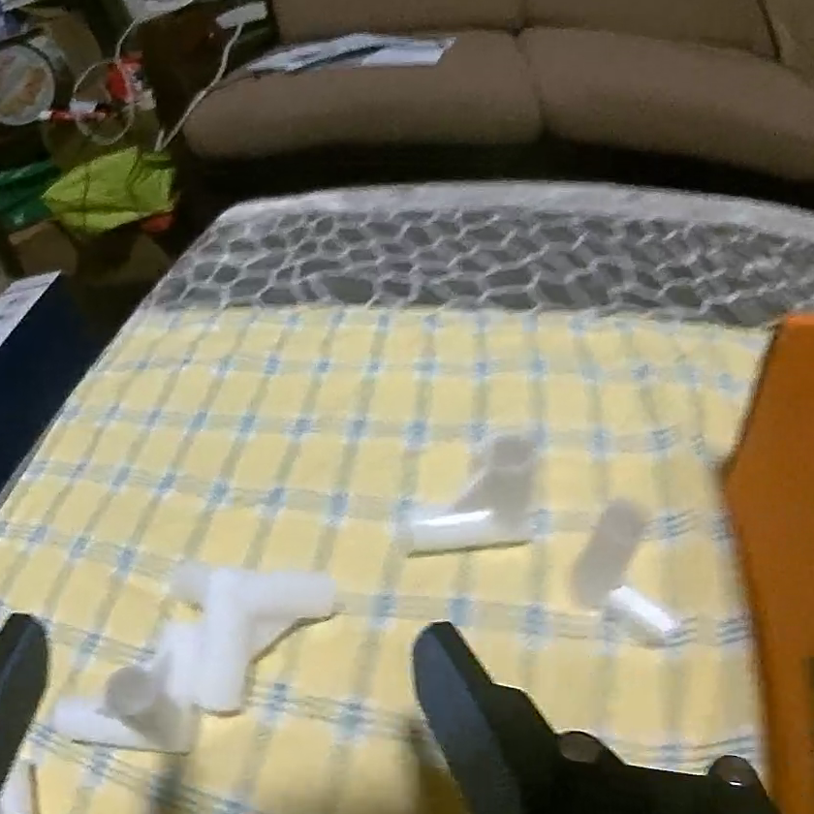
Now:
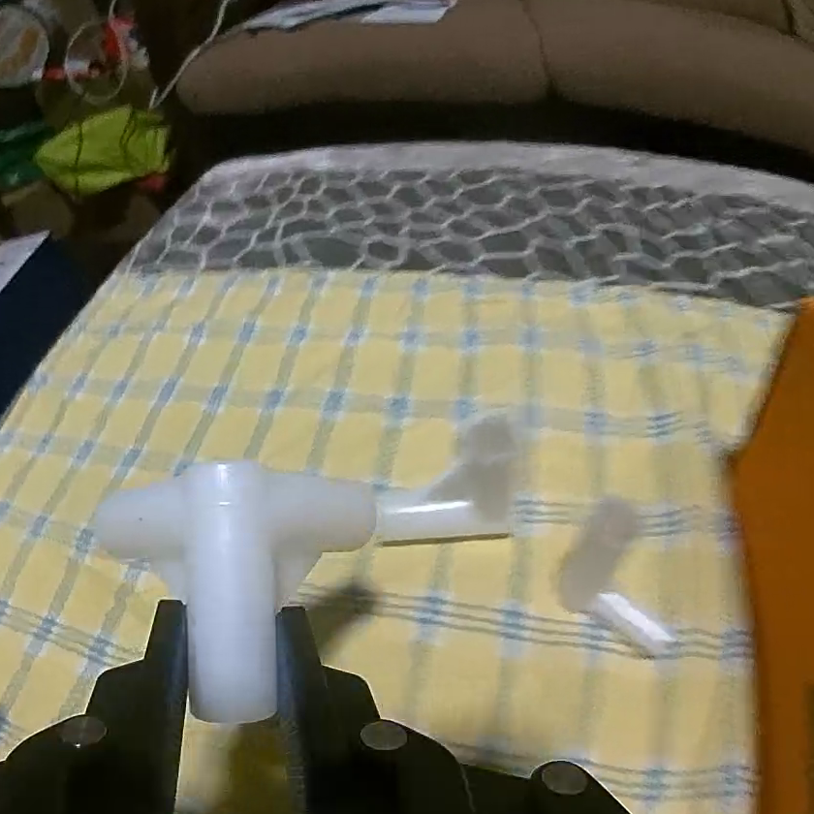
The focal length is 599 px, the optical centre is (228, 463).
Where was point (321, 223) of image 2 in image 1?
[335, 262]
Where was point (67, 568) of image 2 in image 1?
[110, 585]
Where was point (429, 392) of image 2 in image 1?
[445, 417]
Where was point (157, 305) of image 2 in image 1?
[183, 340]
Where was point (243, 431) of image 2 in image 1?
[274, 456]
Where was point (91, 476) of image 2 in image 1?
[130, 498]
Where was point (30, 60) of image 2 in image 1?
[36, 100]
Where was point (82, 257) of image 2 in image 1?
[82, 297]
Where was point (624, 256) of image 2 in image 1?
[620, 287]
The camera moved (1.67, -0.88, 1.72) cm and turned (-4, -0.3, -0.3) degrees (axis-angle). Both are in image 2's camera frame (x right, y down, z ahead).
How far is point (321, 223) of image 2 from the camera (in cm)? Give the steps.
Same point in image 1: (335, 262)
Lens distortion: too large to triangulate
Depth by eye: about 37.0 cm
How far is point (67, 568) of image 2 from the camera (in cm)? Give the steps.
Same point in image 1: (110, 585)
Lens distortion: small
Corrected for the turn = (110, 585) rotated by (4, 0.3, 0.3) degrees = (114, 541)
Parallax in x = 114 - 67 = 47 px
Pixels from centre = 114 - 228 = -114 px
Depth = (focal length * move right - pixels from centre * move ahead) / parallax = (599 * 1.67 - (-114) * 1.72) / 47 = (1000.33 - (-196.08)) / 47 = 1196.41 / 47 = 25.5 cm
